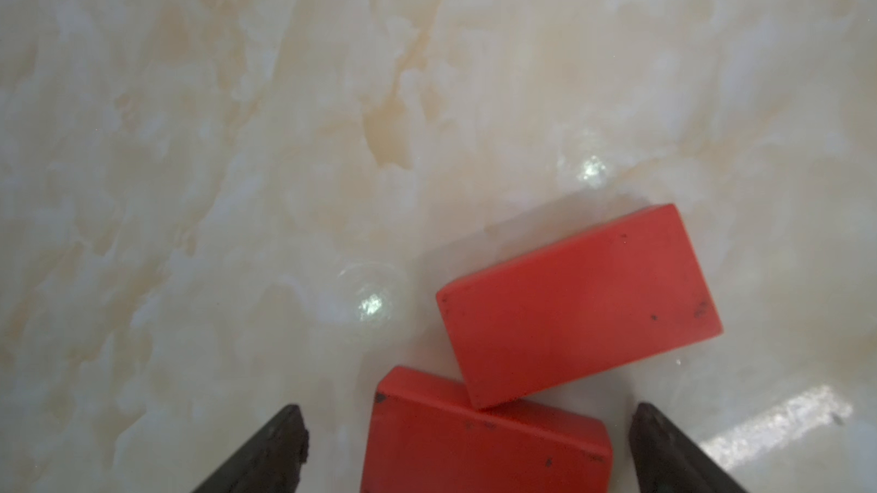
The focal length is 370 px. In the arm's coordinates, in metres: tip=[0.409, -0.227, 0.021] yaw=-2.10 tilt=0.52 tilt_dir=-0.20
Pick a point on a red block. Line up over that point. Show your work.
Red block: pixel (501, 474)
Where the gripper would land: (470, 427)
Offset right in the image ~ 0.009 m
Offset up in the image ~ -0.007 m
Image right, in the arm's axes = (cos(yaw), sin(yaw)) = (cos(-2.10), sin(-2.10)) = (-0.505, -0.863)
Image up, in the arm's axes = (-sin(yaw), cos(yaw)) = (0.863, -0.505)
Move = offset right * image right + offset up * image up = 0.009 * (-0.505, -0.863) + (-0.007) * (0.863, -0.505) = (-0.011, -0.004) m
Target = tip + move = (0.409, -0.227) + (-0.011, -0.004) = (0.398, -0.231) m
Length of the move = sqrt((-0.011)**2 + (-0.004)**2) = 0.012 m
Lined up before moving (within 0.02 m)? 0.012 < 0.02, so yes
